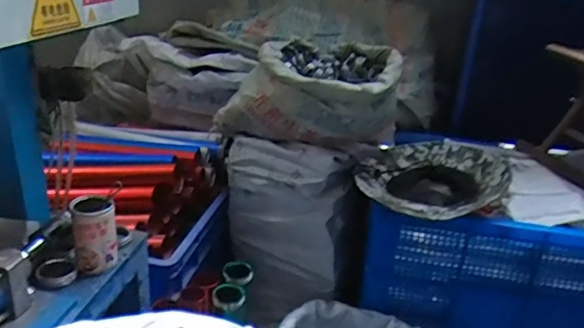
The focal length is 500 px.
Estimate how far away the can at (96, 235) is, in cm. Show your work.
Edges: (89, 195), (97, 274)
Physical size ≈ 12.5 cm
Size in pixels = sqrt((97 - 89)^2 + (274 - 195)^2) = 79 px
Distance from the camera = focal length * physical size / size in pixels = 500 * 12.5 / 79 = 79.1 cm
